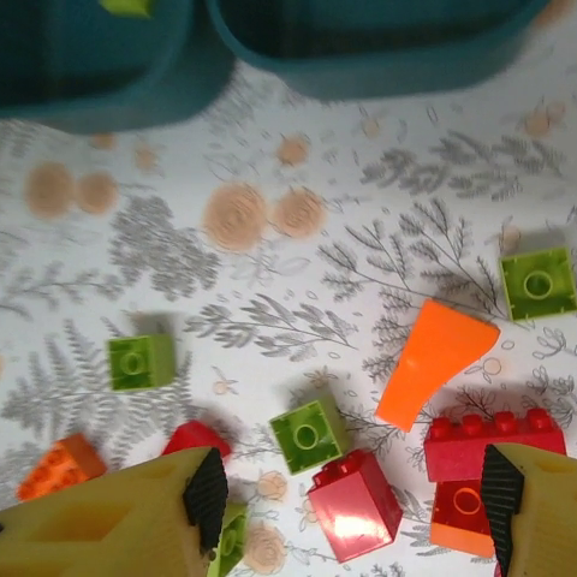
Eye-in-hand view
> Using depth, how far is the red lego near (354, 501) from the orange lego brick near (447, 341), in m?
About 0.092 m
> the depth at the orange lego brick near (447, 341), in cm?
About 22.3 cm
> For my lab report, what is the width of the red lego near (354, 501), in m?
About 0.041 m
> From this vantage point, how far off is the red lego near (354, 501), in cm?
About 23.1 cm
